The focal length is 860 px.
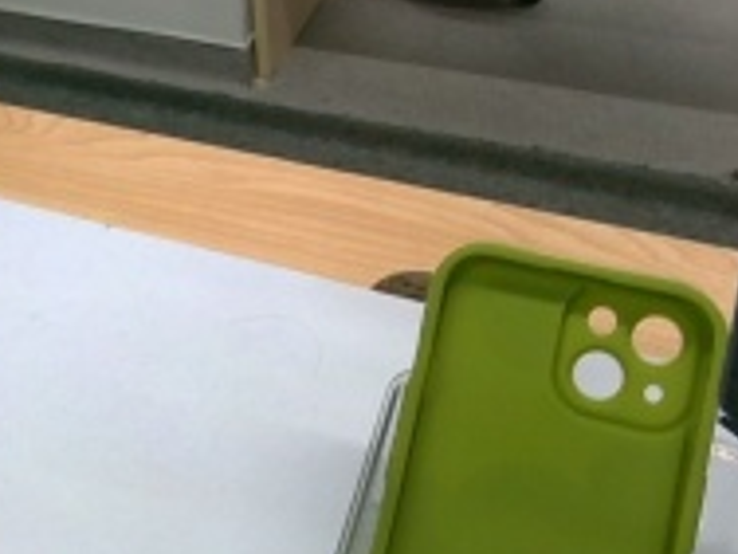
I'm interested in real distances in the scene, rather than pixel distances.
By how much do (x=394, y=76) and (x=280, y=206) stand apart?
1.257 m

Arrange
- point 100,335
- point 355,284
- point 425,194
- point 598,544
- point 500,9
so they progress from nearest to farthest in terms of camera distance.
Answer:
point 598,544 → point 100,335 → point 355,284 → point 425,194 → point 500,9

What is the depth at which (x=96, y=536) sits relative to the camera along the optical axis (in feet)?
0.941

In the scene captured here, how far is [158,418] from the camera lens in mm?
321

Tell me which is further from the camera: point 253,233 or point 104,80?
point 104,80

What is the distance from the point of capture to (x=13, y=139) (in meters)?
0.472

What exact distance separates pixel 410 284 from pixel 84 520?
18.2 cm

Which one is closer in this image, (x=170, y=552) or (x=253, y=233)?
(x=170, y=552)

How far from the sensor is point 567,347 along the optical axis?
0.790 ft

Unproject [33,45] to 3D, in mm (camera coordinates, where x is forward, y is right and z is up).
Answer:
(1703, -711, 490)

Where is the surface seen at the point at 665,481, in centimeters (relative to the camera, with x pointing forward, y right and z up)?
(23.3, 7.5, -5.1)

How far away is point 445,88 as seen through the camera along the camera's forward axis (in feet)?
5.333

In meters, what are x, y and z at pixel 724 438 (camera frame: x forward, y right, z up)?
(0.326, 0.125, -0.056)

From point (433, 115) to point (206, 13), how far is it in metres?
0.460

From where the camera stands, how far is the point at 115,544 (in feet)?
0.938

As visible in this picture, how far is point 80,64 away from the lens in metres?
1.656

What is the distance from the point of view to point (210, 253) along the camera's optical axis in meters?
0.383

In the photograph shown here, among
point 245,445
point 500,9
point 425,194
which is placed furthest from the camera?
point 500,9

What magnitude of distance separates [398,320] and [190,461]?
10.4cm

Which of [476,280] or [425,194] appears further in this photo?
[425,194]

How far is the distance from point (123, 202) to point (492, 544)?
0.921 feet

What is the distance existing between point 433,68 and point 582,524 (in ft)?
4.956

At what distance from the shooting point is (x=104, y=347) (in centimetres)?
34.4
